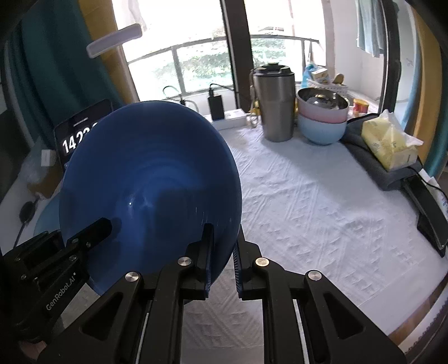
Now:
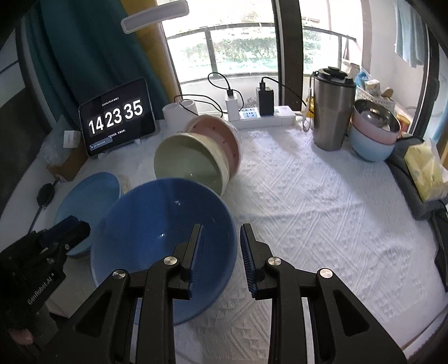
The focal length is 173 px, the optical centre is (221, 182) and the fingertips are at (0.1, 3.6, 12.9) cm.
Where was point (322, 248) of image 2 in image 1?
[270, 229]
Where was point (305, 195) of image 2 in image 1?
[251, 182]
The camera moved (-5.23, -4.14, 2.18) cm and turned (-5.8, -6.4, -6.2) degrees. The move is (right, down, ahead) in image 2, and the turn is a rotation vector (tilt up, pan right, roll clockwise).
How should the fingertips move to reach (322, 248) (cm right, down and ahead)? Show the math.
Match in image 1: (270, 229)
Lens distortion: too large to triangulate
Estimated depth ≈ 19.0 cm
Right of the camera ≈ 13.5 cm
Down from the camera ≈ 8.9 cm
From the fingertips = (right, down, depth) - fingertips = (13.5, 8.9, 19.0) - (0.1, 3.6, 12.9) = (13.4, 5.3, 6.1) cm
If I closed now, would that point be between the fingertips? no
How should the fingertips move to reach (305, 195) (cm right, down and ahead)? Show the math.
Match in image 1: (251, 182)
Lens distortion: too large to triangulate
Estimated depth ≈ 25.5 cm
Right of the camera ≈ 13.5 cm
Down from the camera ≈ 2.0 cm
From the fingertips = (right, down, depth) - fingertips = (13.5, 2.0, 25.5) - (0.1, 3.6, 12.9) = (13.4, -1.6, 12.6) cm
If I closed now, would that point be between the fingertips? no
